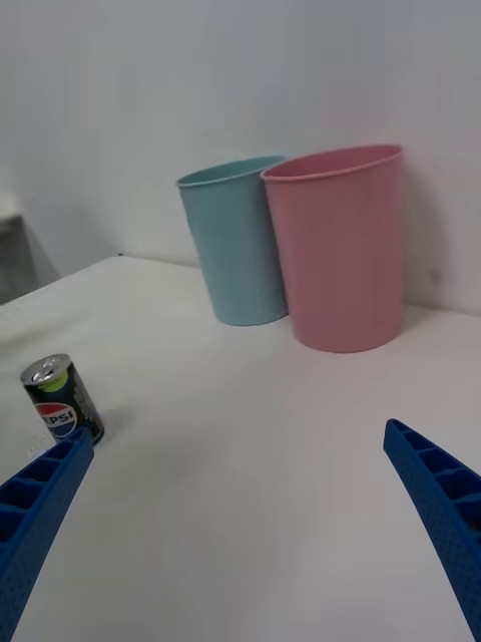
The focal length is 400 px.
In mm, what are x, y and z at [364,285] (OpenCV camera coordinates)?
(148, -45, 455)

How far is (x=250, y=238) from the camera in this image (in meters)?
0.541

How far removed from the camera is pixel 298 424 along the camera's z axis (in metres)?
0.410

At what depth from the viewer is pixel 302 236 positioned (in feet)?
1.459

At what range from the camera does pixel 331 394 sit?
1.441 ft

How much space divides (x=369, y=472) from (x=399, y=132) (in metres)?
0.398

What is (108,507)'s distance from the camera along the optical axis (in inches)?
14.38

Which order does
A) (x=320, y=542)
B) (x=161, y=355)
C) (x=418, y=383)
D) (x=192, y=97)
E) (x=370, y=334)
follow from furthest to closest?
(x=192, y=97) > (x=161, y=355) > (x=370, y=334) > (x=418, y=383) > (x=320, y=542)

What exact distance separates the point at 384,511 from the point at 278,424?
5.39 inches

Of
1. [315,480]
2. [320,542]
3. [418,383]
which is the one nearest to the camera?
[320,542]

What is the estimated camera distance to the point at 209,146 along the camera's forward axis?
2.317 ft

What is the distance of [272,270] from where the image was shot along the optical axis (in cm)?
57.2

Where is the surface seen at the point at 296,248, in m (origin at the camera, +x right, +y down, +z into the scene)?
(0.070, -0.089, 0.461)

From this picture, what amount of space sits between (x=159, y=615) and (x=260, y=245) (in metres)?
0.426

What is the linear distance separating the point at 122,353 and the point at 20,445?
0.198 m

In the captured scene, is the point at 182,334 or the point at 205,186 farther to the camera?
the point at 182,334

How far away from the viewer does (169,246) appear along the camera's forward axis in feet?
3.131

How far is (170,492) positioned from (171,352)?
0.836ft

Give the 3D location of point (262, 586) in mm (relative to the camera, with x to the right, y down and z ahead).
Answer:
(18, 187, 278)

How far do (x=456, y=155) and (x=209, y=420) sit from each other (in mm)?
414

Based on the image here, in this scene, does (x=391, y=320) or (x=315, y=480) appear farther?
(x=391, y=320)

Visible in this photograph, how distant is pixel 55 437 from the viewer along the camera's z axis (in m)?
0.425

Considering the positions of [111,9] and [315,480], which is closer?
[315,480]
